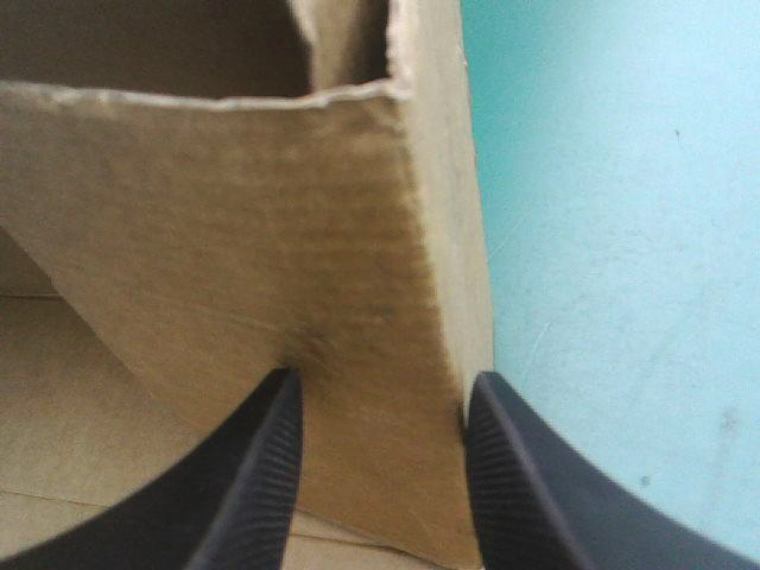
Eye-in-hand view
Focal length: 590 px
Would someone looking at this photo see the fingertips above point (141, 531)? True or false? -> True.
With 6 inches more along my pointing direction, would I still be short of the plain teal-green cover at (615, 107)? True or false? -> True.
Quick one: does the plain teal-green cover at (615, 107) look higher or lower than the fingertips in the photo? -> Higher.
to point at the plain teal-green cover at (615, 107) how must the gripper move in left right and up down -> 4.9 inches to the right, 1.5 inches up.
